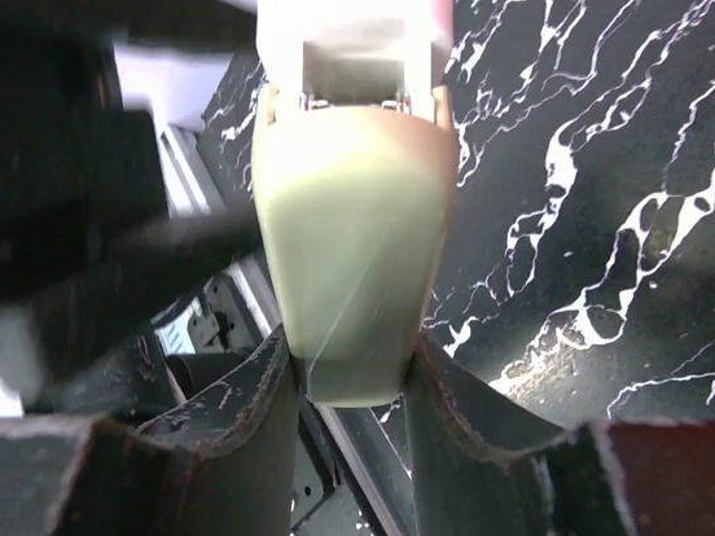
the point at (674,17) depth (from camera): 22 centimeters
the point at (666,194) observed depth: 21 centimeters
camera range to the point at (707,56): 21 centimeters
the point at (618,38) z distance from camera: 23 centimeters
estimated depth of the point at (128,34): 11 centimeters
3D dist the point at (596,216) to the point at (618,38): 8 centimeters
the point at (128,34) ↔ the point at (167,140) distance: 45 centimeters
